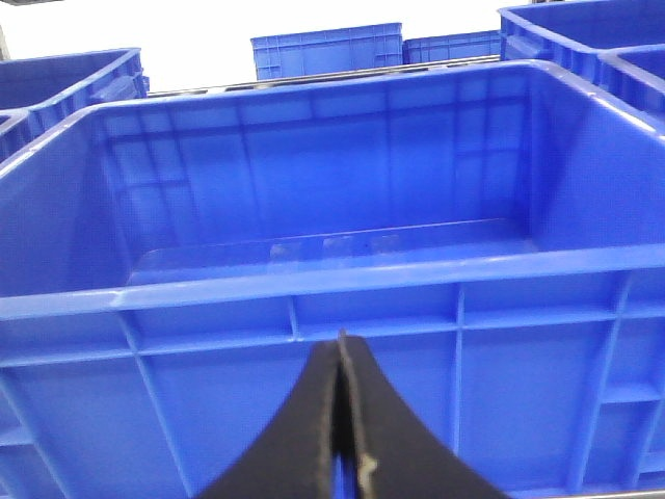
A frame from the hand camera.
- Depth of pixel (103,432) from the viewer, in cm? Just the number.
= 24.0
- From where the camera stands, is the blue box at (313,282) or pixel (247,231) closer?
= blue box at (313,282)
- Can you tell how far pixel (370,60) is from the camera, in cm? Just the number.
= 136.7
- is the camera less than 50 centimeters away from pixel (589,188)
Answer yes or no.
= Yes.
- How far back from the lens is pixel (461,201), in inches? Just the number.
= 20.2
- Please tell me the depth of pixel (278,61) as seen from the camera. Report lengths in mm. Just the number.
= 1356
